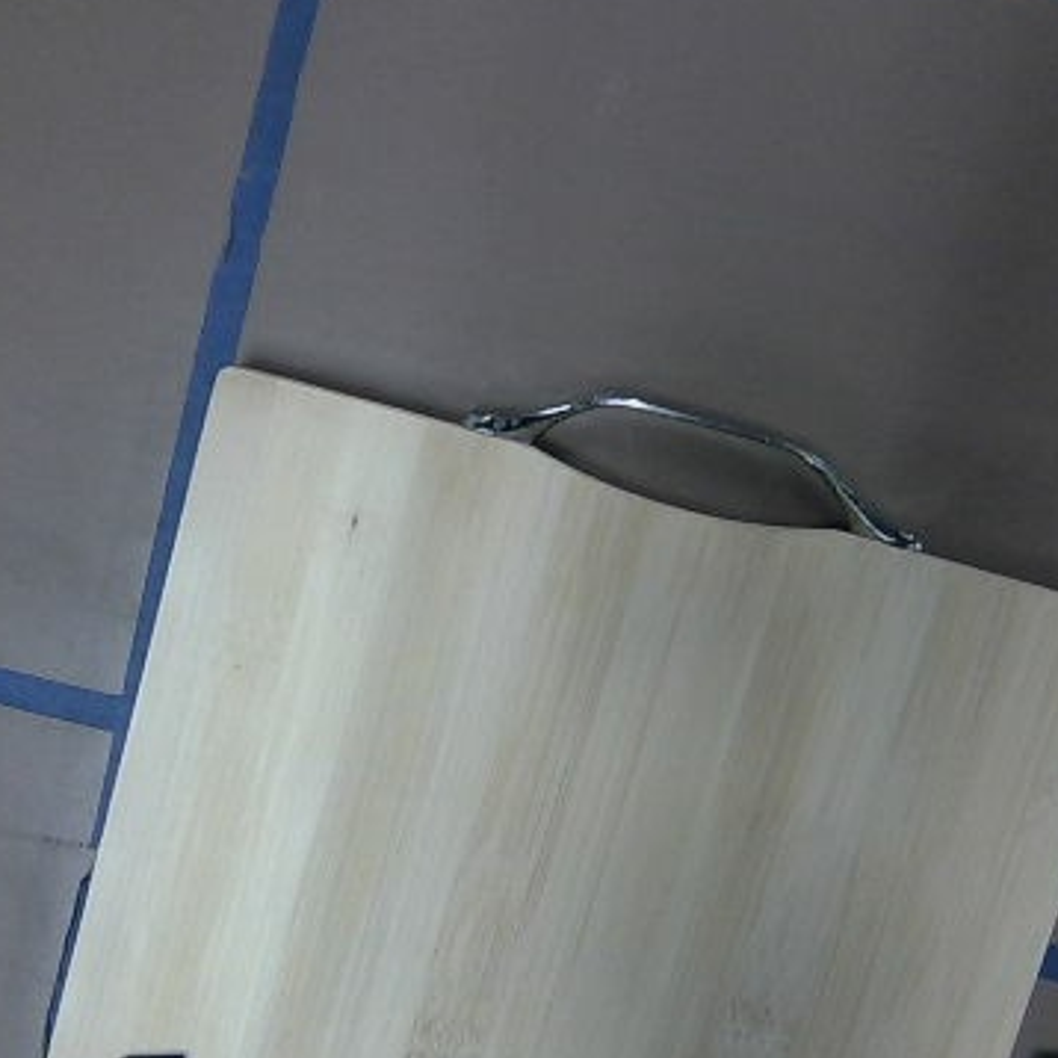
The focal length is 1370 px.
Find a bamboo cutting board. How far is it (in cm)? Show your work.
Position in the image: (589, 852)
Edge pixels: (114, 806), (1005, 1052)
Apparent span = √((1005 − 114)² + (1052 − 806)²) = 924 px
True span ≈ 23.7 cm
Distance from the camera = focal length × true span ÷ apparent span = 1370 × 23.7 ÷ 924 = 35.1 cm
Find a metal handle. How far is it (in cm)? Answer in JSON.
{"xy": [867, 521], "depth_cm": 34.5}
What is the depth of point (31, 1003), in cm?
37.7
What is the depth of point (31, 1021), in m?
0.377
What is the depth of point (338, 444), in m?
0.342
